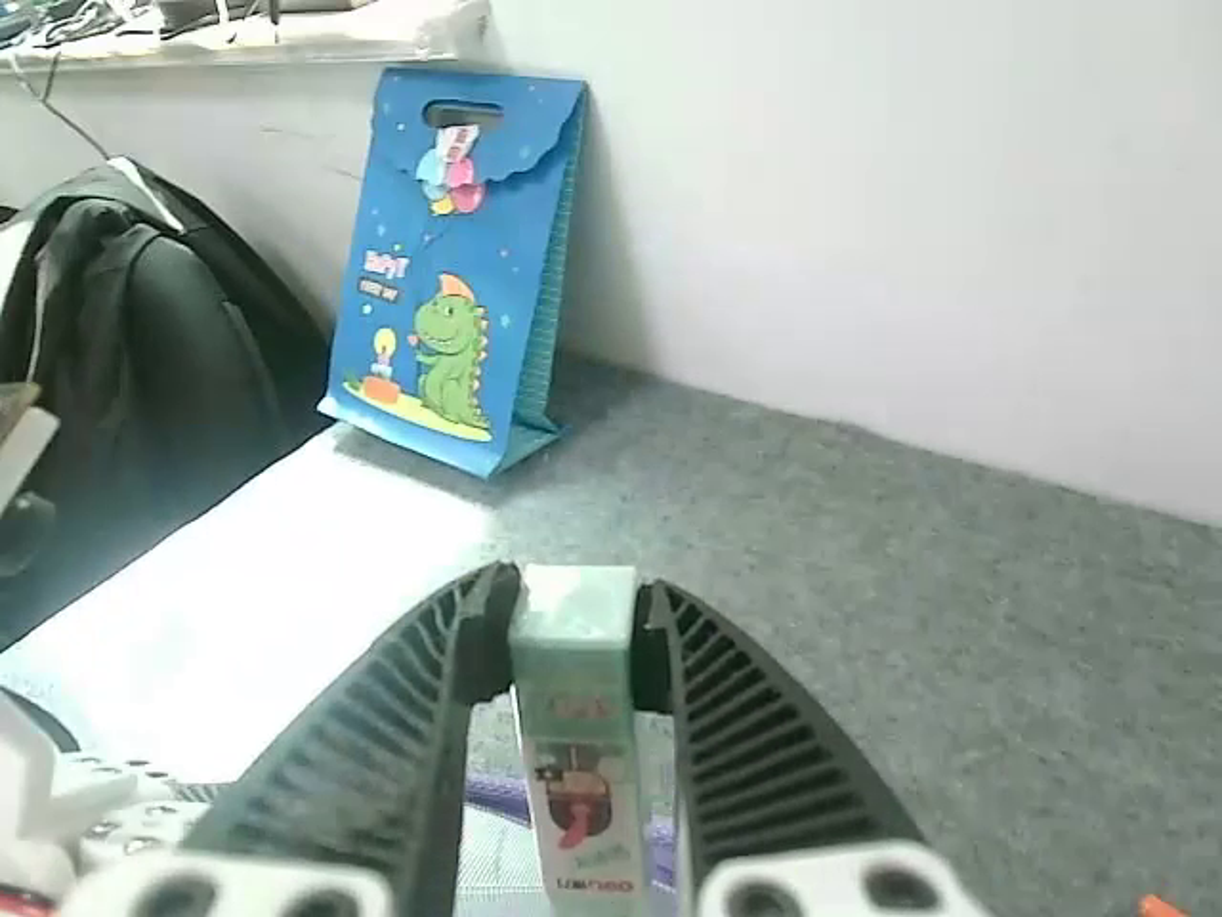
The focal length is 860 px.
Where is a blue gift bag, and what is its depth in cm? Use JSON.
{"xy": [443, 348], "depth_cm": 59.6}
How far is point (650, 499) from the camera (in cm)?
54.9
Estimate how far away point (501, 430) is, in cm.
57.7
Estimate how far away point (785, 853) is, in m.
0.08
